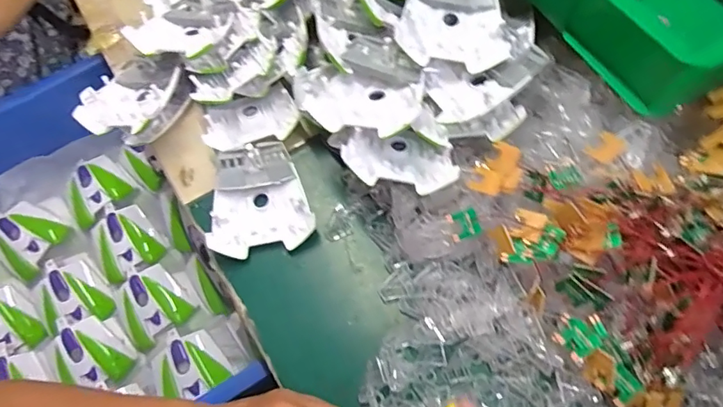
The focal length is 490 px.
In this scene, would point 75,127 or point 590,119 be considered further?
point 75,127

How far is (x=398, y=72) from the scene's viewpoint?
45.7cm

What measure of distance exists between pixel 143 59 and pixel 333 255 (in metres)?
0.31

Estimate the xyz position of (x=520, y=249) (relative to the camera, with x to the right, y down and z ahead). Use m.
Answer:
(0.131, 0.038, 0.402)

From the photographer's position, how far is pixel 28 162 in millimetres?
714

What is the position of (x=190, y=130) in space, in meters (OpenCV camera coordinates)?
(-0.187, -0.080, 0.532)

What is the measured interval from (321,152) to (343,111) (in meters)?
0.09

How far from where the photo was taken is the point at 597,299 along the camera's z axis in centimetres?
39.2

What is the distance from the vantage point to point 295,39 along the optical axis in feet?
1.75

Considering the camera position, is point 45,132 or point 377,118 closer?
point 377,118

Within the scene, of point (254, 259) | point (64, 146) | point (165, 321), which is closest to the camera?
point (254, 259)

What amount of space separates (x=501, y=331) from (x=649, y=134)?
201 mm

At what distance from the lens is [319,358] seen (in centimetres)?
43.6

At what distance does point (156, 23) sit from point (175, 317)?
36.5 centimetres

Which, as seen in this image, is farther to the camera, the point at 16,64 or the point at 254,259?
the point at 16,64

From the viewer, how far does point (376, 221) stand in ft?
1.60

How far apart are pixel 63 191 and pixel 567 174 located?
0.69m

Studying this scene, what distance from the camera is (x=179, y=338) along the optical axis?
623 millimetres

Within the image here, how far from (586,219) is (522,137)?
0.11m

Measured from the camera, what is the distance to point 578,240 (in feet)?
1.26

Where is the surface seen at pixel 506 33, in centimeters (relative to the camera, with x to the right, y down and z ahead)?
(13.3, -15.5, 44.6)

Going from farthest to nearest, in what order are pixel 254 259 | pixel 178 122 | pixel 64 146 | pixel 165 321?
pixel 64 146
pixel 165 321
pixel 178 122
pixel 254 259

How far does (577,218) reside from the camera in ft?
1.27
